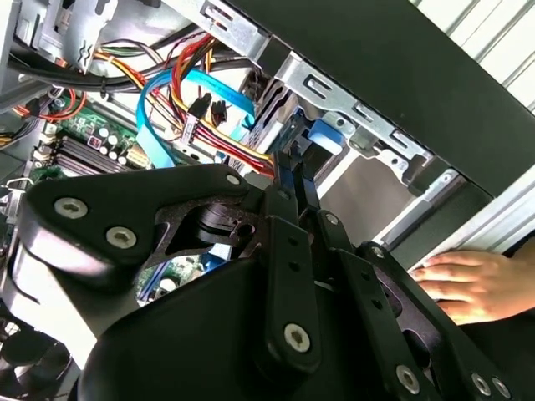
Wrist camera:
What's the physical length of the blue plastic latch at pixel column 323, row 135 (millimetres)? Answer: 17
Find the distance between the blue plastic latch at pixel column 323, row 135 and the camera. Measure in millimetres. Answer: 154
